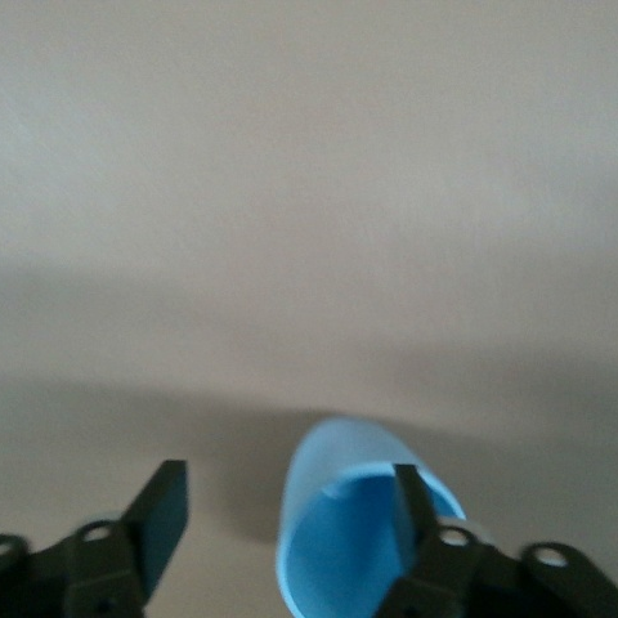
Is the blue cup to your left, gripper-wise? no
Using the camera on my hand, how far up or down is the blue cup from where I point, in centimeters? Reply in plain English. Go 6.0 cm down.
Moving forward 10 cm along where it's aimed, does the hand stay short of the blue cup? no
